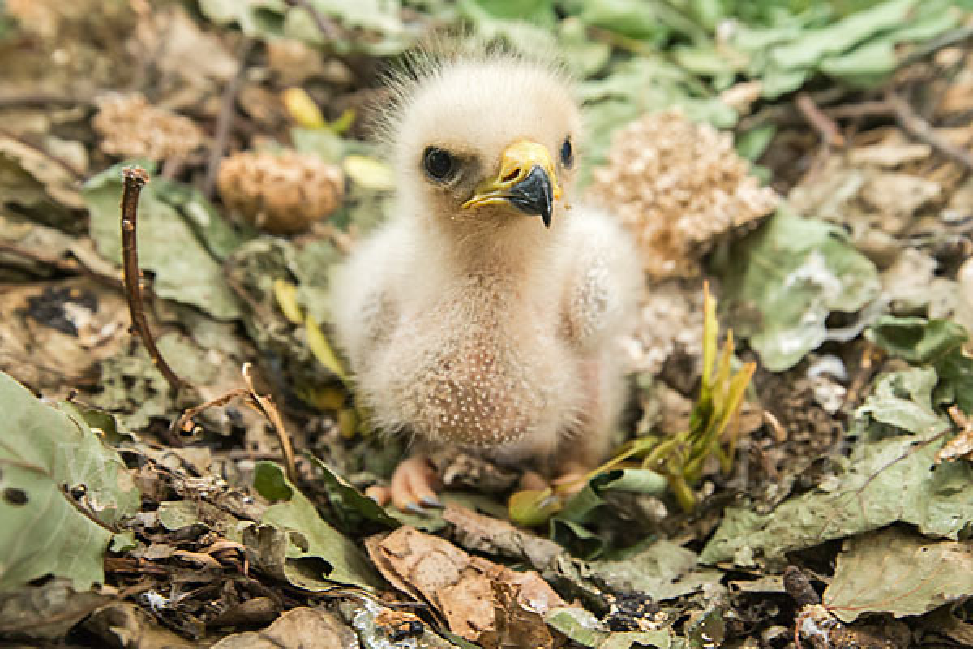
Input: How wide should I open the fingers to get around the bird chick seen at (488, 281)? Report lengths in cm. Number only.
Output: 8.7
Input: What's the as-the-crow-flies distance from the bird chick seen at (488, 281) to the small stick seen at (135, 273)? Report lengths in cm. Number only.
Output: 9.6
Input: What is the longest dimension of the small stick seen at (135, 273)? Report lengths in cm. Number only.
Output: 5.9
